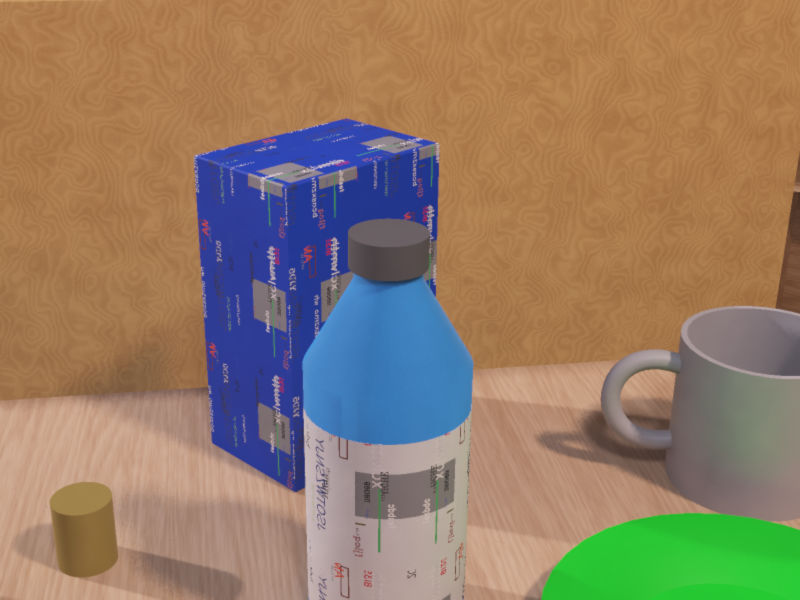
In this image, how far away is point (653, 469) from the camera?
0.601 meters

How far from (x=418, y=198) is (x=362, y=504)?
19.7cm

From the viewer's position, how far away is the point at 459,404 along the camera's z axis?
0.429 meters

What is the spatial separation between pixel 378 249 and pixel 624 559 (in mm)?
198

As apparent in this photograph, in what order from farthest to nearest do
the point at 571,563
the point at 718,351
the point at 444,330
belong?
1. the point at 718,351
2. the point at 571,563
3. the point at 444,330

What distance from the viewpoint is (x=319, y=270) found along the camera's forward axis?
54.3 cm

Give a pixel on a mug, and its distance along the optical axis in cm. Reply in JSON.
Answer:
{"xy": [726, 411], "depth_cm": 54.5}

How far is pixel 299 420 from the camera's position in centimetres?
56.3

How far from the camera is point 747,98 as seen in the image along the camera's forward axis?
808 mm

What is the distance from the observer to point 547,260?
833 millimetres

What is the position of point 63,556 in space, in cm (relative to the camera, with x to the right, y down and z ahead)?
(-14.9, 11.4, 51.1)

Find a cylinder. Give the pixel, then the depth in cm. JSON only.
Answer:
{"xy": [84, 529], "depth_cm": 50.4}

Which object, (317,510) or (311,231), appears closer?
(317,510)

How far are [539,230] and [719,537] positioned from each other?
0.341 meters

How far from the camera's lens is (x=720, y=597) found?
499 mm

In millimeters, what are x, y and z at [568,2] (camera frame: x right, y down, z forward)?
(111, -196, 760)

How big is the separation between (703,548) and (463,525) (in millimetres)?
129

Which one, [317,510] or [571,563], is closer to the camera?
[317,510]

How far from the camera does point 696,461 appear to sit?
0.566 metres
